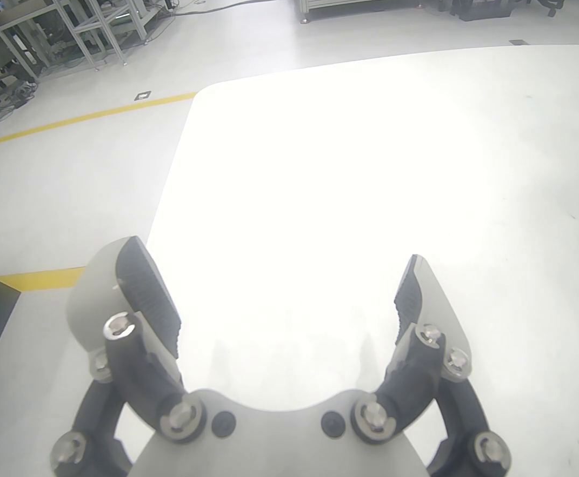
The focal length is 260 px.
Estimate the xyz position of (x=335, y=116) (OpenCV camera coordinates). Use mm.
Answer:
(70, -185, 397)

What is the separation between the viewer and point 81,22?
307.3cm

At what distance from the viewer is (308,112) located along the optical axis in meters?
0.413

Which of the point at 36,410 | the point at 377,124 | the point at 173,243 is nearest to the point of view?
the point at 173,243

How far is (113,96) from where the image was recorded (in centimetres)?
243.9

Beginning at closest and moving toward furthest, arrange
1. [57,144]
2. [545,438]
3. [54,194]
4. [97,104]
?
1. [545,438]
2. [54,194]
3. [57,144]
4. [97,104]

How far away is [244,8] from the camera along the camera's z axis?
133.51 inches

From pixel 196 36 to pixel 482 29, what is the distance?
9.909 ft

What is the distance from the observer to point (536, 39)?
2006 mm

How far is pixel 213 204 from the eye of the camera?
1.060 feet

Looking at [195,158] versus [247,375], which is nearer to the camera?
[247,375]

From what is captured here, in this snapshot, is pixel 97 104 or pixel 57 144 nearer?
pixel 57 144

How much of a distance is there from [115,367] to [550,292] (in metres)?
0.302

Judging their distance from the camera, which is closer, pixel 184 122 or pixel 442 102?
pixel 442 102

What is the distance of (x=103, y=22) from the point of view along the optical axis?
8.242ft

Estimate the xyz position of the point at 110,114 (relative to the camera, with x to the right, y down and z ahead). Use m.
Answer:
(-1.612, -1.119, 2.233)

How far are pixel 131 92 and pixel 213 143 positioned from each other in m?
2.780

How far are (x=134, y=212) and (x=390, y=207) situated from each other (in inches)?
60.88

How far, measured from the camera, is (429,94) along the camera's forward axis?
402 mm

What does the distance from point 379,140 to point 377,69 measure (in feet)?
0.681

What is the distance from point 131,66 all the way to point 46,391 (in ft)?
10.944

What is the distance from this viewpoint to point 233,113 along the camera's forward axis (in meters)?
0.444

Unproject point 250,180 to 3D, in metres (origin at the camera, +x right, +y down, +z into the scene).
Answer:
(-0.052, -0.075, 0.339)
